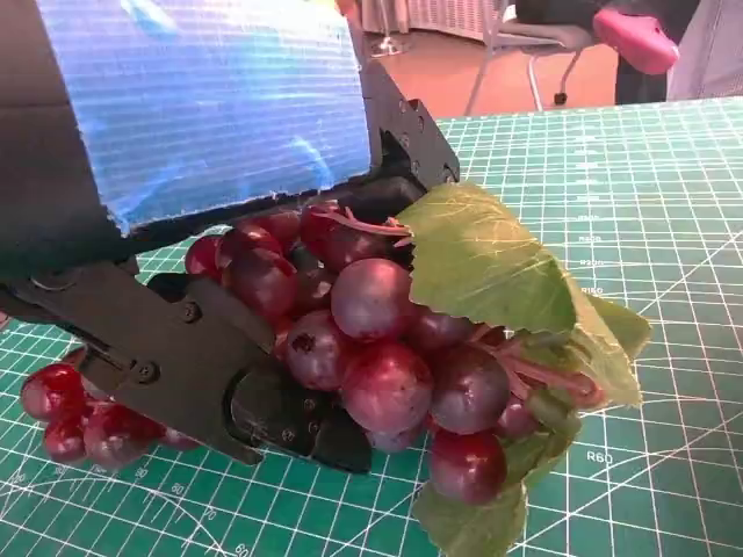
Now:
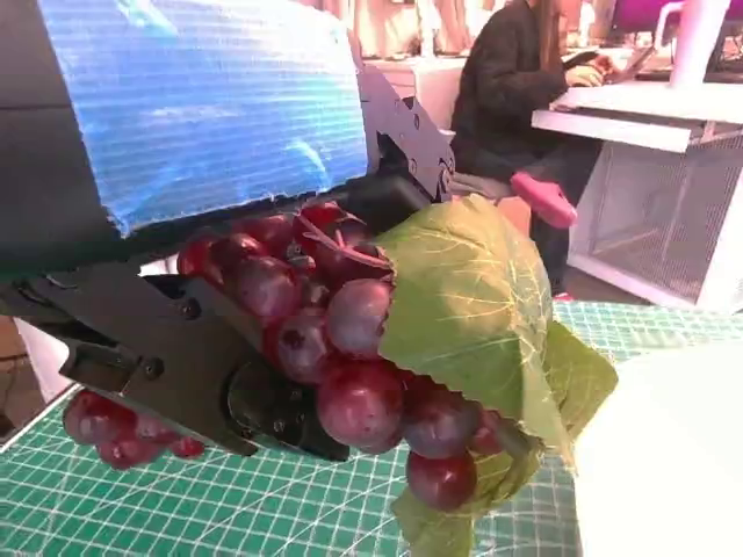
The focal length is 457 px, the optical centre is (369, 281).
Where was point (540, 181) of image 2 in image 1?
[631, 16]
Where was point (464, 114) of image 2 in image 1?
out of view
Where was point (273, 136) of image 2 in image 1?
moved
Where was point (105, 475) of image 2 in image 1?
hidden
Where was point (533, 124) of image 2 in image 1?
out of view
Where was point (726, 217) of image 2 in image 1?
out of view
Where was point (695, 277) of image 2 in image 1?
out of view
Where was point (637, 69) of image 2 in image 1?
out of view
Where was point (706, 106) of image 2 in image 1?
out of view
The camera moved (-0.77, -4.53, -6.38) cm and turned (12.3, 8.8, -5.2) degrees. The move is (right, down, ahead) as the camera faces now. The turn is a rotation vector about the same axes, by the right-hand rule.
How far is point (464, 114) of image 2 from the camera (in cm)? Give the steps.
In image 1: out of view, so can't triangulate
Depth ≈ 160.0 cm
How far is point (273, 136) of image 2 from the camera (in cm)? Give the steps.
In image 1: it moved, so can't triangulate
Depth ≈ 6.7 cm
